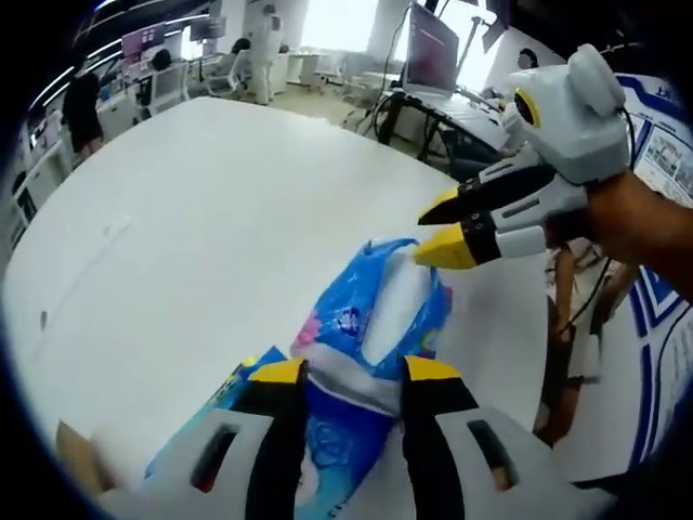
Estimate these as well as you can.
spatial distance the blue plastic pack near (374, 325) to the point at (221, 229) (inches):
7.8
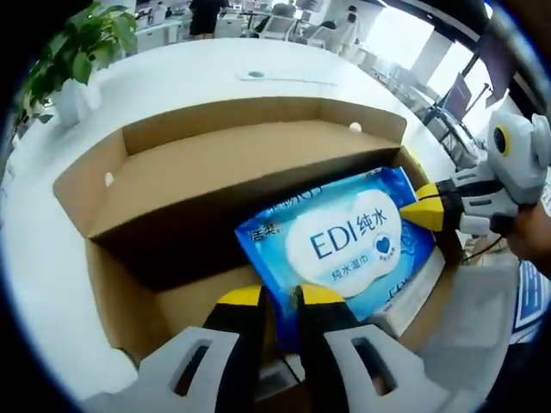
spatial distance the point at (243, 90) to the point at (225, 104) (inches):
5.8
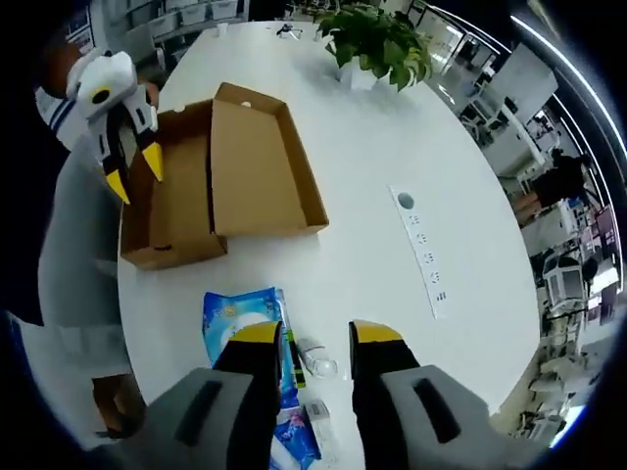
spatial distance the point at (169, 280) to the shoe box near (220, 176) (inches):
7.4
